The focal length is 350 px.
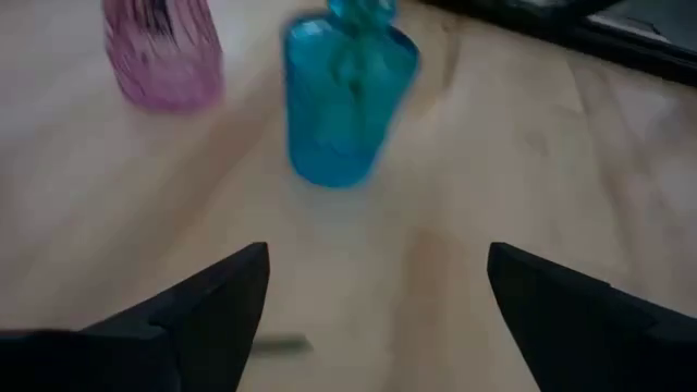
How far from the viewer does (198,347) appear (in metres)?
0.067

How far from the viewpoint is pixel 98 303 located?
14.7cm

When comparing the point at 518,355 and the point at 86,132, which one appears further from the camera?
the point at 86,132

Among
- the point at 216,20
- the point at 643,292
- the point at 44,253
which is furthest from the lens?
the point at 216,20

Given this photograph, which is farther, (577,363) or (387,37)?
(387,37)

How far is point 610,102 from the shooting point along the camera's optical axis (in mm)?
367

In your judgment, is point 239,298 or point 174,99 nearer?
point 239,298

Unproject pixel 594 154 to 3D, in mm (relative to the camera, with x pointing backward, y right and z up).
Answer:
(-295, 205, 38)

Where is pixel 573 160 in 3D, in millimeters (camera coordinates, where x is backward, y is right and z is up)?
(-283, 180, 31)

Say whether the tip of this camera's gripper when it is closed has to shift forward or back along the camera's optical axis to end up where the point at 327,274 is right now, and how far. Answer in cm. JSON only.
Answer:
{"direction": "forward", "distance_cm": 6.6}

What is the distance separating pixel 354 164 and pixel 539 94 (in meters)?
0.251

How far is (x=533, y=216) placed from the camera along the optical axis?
0.231 meters

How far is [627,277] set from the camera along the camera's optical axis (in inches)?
8.31

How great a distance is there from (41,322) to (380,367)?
0.138m

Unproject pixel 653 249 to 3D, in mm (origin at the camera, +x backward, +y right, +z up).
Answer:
(-232, 201, -34)

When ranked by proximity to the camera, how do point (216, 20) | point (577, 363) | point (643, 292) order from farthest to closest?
point (216, 20) → point (643, 292) → point (577, 363)

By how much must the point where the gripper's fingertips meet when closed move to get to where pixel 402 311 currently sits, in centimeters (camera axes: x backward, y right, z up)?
(-6.0, 1.5, -3.5)

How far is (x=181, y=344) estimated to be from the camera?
0.202 feet

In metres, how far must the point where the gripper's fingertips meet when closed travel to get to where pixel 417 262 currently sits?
0.086

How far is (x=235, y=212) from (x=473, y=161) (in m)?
0.169

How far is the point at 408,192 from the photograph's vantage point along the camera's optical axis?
0.737ft

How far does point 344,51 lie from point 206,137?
0.111m

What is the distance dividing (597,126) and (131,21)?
381mm

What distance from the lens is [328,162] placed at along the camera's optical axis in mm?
200

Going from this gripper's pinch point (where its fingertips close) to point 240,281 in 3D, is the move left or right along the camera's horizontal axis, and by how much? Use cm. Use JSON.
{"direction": "left", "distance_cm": 3.7}

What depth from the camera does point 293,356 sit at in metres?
0.148

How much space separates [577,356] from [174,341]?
0.254ft
